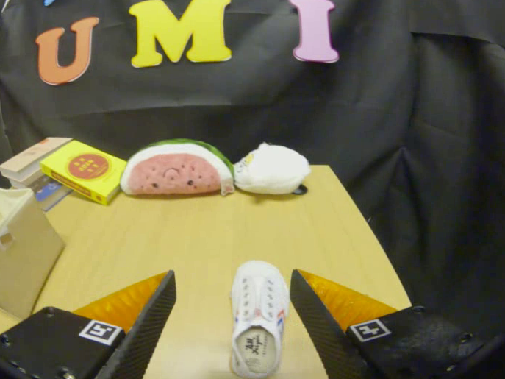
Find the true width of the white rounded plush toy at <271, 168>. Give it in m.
I'd estimate 0.195 m.
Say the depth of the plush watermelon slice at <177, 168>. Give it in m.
Approximately 0.566 m.
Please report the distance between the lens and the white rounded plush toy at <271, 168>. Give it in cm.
Somewhere near 55.4 cm.
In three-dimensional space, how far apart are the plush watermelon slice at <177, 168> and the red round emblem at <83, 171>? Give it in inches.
Best guess: 11.9 in.
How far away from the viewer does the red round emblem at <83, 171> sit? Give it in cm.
It's 58.1 cm away.
